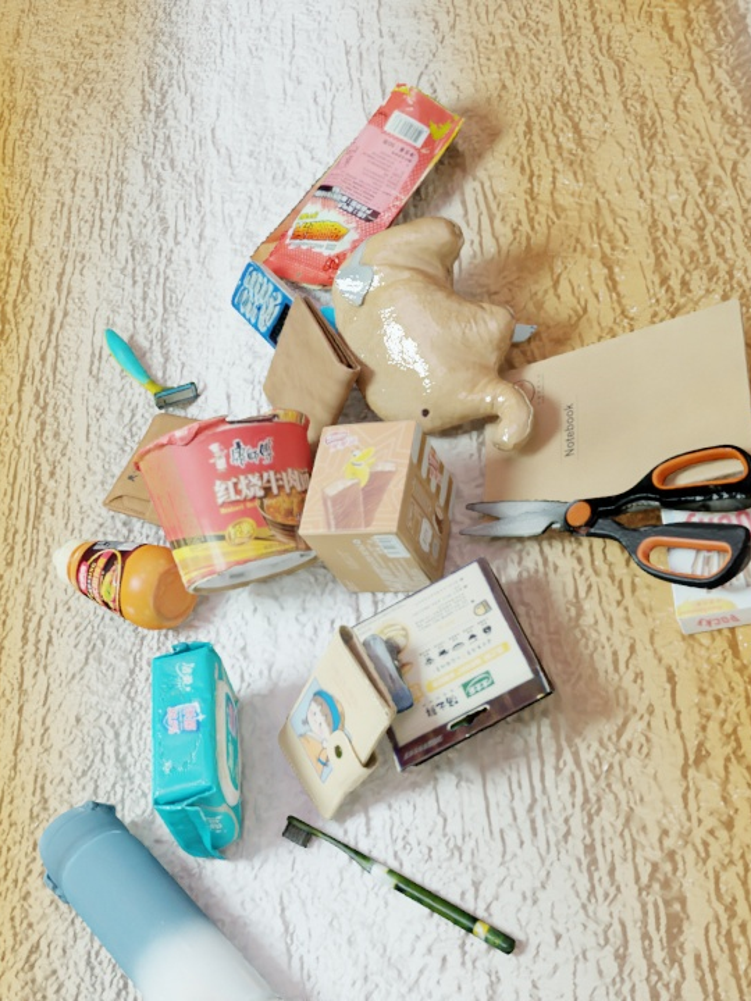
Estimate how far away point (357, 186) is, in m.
1.125
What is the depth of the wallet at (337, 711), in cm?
86.4
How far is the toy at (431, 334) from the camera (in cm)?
100.9
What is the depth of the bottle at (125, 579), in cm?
103.1
